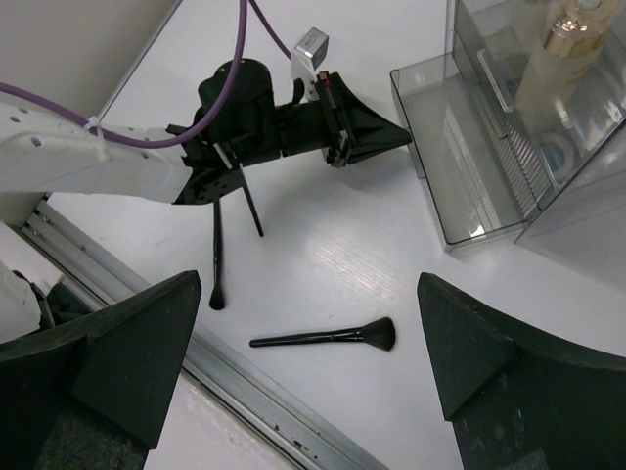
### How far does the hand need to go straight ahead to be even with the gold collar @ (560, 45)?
19.4 centimeters

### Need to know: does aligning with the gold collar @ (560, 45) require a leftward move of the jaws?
No

